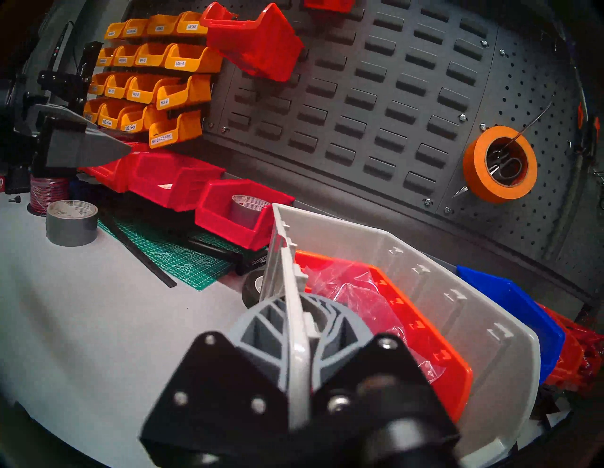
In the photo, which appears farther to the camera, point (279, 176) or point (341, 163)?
point (279, 176)

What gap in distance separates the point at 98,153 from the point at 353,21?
453 mm

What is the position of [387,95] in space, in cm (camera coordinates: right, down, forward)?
(15.3, -23.3, 36.5)

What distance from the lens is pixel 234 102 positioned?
0.448 meters

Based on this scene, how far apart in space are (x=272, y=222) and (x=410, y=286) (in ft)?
0.707

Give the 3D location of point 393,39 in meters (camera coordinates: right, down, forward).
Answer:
(0.165, -0.334, 0.340)

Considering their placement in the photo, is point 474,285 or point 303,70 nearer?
point 474,285

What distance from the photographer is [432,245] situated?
1.328 ft

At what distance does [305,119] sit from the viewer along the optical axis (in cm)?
41.4

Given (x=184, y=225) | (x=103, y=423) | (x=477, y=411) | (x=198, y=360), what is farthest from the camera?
(x=184, y=225)

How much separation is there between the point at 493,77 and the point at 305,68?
33.2 cm

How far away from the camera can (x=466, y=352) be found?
5.33 inches

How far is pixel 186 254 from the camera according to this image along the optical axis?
0.421 meters

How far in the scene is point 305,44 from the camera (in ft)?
1.260

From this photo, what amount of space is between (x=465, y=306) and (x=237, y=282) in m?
0.338

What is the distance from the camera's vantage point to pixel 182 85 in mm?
454

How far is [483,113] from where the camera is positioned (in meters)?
0.324

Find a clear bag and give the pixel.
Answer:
[375,310]
